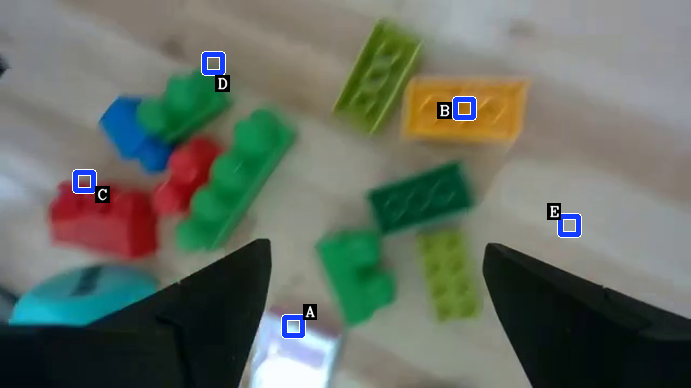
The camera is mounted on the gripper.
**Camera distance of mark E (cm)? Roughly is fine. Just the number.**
22

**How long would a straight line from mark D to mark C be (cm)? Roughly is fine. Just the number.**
19

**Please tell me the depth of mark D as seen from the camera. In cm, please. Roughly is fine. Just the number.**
27

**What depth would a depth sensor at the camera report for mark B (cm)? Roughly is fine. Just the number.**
20

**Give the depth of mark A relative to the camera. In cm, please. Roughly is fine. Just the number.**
27

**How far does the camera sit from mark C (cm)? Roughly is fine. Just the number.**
34

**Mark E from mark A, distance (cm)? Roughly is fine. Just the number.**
21

